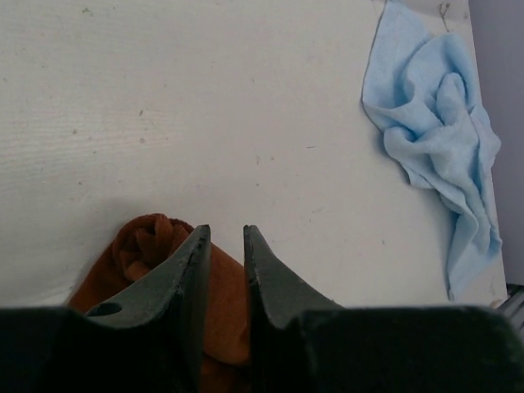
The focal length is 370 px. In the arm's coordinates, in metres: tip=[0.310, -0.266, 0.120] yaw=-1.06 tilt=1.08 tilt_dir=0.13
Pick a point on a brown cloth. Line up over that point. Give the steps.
Brown cloth: pixel (149, 239)
Going straight down, the gripper lands at: (136, 223)
Error right in the image ≈ -0.011 m (measured parallel to the ground, though from here the point appears right of the landing spot)
Error up in the image ≈ -0.007 m
Image right, in the arm's axes = (cos(yaw), sin(yaw)) = (cos(-1.06), sin(-1.06)) = (0.489, -0.872)
Image up, in the arm's axes = (-sin(yaw), cos(yaw)) = (0.872, 0.489)
Move = error right * image right + error up * image up = -0.011 * (0.489, -0.872) + (-0.007) * (0.872, 0.489) = (-0.011, 0.006) m
Target = tip + move = (0.310, -0.266) + (-0.011, 0.006) = (0.299, -0.260) m
Length of the move = sqrt((-0.011)^2 + 0.006^2) = 0.013 m
Lined up already (within 0.02 m)? 0.013 < 0.02, so yes
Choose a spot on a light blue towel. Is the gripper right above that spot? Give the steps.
Light blue towel: pixel (437, 91)
Going straight down, the gripper lands at: (136, 223)
Error right in the image ≈ 0.376 m
Error up in the image ≈ 0.162 m
Image right, in the arm's axes = (cos(yaw), sin(yaw)) = (cos(-1.06), sin(-1.06)) = (0.489, -0.872)
Image up, in the arm's axes = (-sin(yaw), cos(yaw)) = (0.872, 0.489)
Move = error right * image right + error up * image up = 0.376 * (0.489, -0.872) + 0.162 * (0.872, 0.489) = (0.325, -0.249) m
Target = tip + move = (0.310, -0.266) + (0.325, -0.249) = (0.635, -0.515) m
Length of the move = sqrt(0.325^2 + (-0.249)^2) = 0.409 m
Lined up (within 0.02 m)? 0.409 >= 0.02, so no
